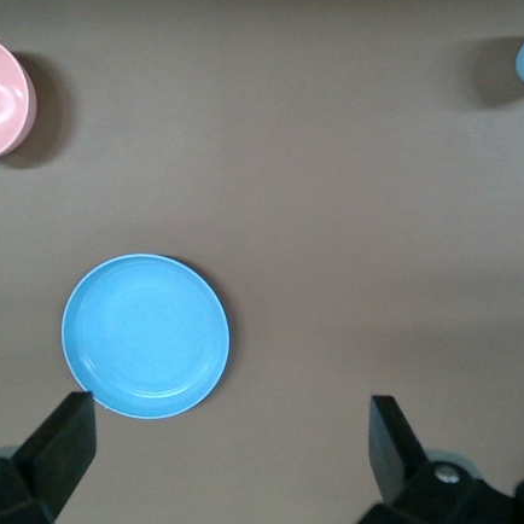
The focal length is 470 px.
1. To get the blue plate @ (145, 333) more centred, should the arm rotate the camera a bit left?
yes
2. After a quarter turn to the left, which edge would the blue plate @ (145, 333) be closer to, the bottom or top?
bottom
